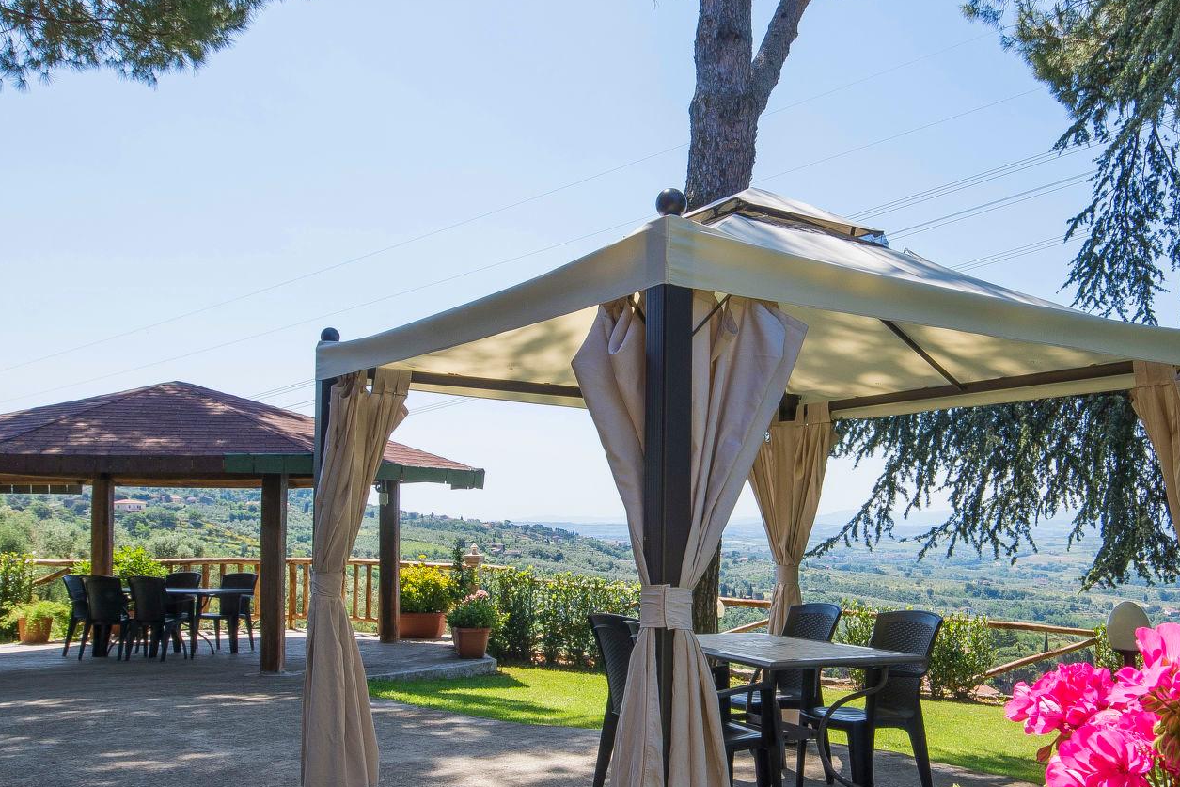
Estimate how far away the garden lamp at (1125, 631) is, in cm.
545.7
